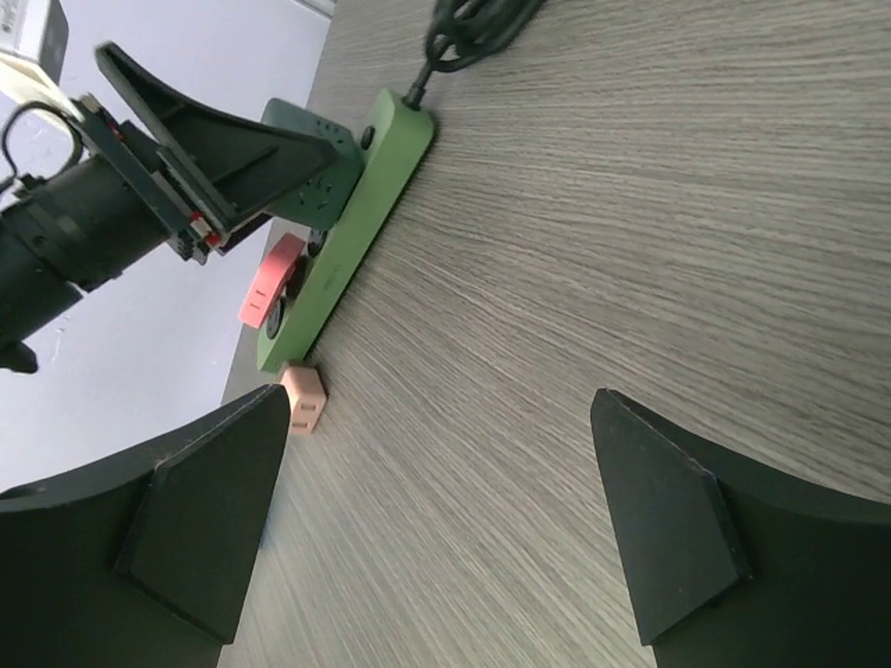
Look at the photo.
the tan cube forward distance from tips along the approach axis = 6 inches
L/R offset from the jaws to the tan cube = 4 inches left
